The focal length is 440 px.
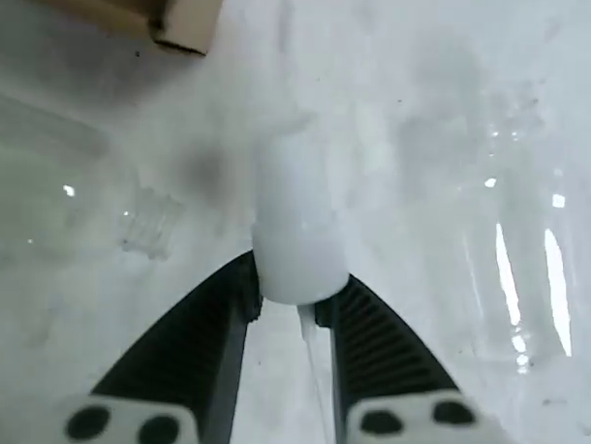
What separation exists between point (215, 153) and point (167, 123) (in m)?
0.018

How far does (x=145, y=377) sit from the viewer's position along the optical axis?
8.6 cm

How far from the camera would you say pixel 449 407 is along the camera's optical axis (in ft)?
0.258

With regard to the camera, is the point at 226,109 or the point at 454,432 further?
the point at 226,109

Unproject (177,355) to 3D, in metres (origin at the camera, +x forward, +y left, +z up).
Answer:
(0.094, 0.025, -0.028)

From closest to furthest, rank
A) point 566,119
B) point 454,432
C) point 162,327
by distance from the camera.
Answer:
point 454,432
point 162,327
point 566,119

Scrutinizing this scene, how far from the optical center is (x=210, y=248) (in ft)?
0.523

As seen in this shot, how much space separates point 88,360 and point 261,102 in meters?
0.119

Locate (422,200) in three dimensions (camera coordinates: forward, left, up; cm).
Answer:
(15.2, -4.5, 0.8)

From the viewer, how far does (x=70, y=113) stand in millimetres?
148

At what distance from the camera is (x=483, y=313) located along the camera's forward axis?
0.530ft

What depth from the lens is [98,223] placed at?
158 millimetres

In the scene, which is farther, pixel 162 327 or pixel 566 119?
pixel 566 119

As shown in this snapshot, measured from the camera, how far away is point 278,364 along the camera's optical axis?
0.170 metres

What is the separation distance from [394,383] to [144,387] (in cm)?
4.9

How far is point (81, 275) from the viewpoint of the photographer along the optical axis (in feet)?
0.535

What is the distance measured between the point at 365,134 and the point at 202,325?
0.083m
